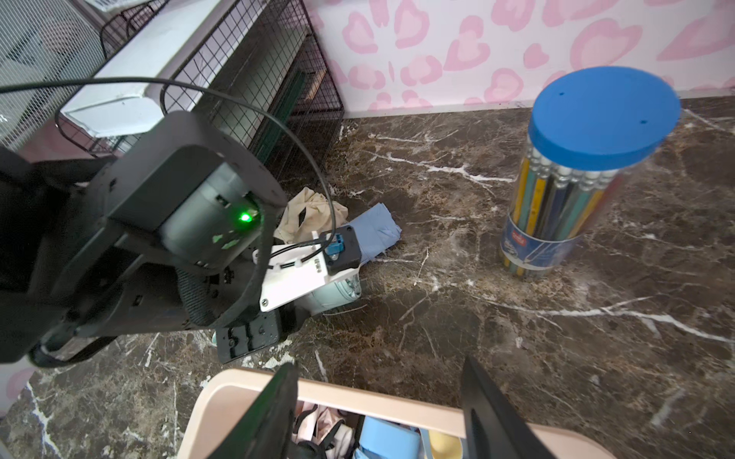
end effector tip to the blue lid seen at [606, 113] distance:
0.18 m.
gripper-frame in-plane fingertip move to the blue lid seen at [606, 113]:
Right 0.13 m and up 0.08 m.
